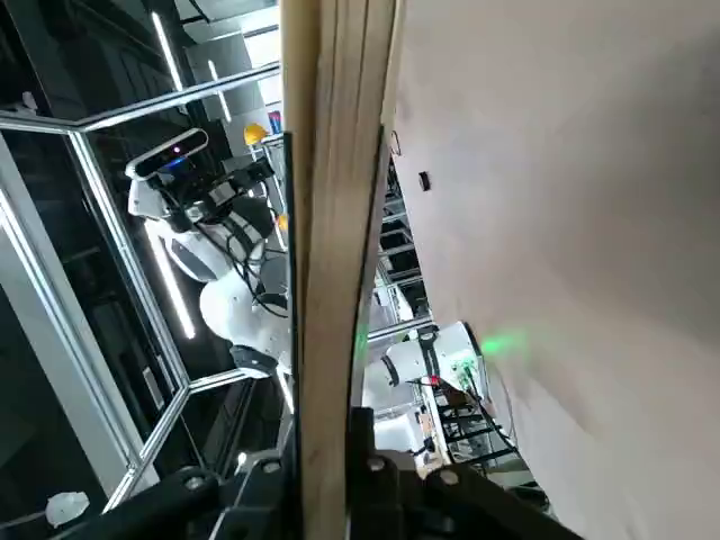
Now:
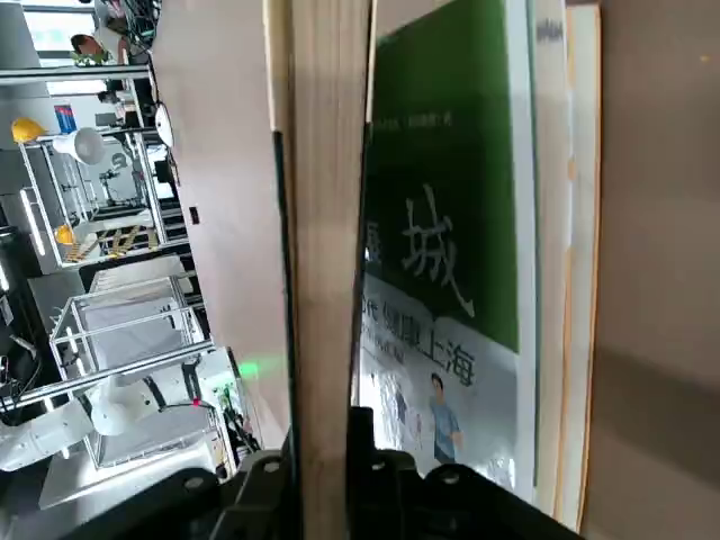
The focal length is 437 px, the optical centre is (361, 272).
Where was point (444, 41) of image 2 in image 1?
out of view
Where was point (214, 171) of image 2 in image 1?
[472, 115]
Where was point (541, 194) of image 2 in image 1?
out of view
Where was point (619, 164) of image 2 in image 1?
out of view
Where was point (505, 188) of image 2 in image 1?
out of view
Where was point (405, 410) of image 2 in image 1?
out of view
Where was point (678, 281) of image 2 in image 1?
out of view
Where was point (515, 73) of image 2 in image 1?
out of view
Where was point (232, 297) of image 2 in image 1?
[483, 265]
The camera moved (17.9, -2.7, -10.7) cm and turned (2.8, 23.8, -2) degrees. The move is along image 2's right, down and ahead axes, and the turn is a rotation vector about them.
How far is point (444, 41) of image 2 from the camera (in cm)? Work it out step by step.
In image 1: out of view, so can't triangulate
Depth ≈ 14.3 cm
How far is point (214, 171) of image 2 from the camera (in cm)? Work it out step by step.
In image 1: (472, 115)
Lens distortion: small
Without the rotation = (472, 115) rotated by (-2.8, -23.8, 2) degrees = (292, 142)
Parallax in x = 292 - 214 = 78 px
Pixels from centre = 292 - 361 = -69 px
Depth = (focal length * move right - pixels from centre * move ahead) / parallax = (437 * 17.9 - (-69) * (-10.7)) / 78 = (7822.3 - 738.3) / 78 = 7084 / 78 = 90.8 cm
